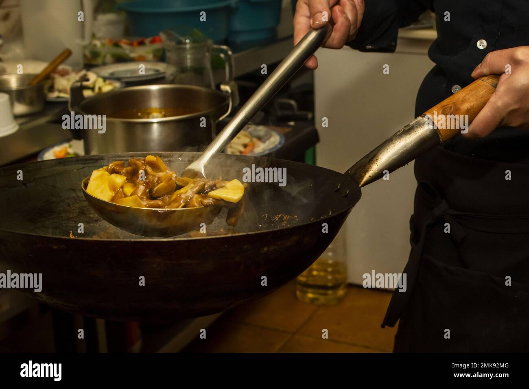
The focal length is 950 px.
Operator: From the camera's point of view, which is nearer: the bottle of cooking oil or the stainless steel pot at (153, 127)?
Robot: Pretty sure it's the stainless steel pot.
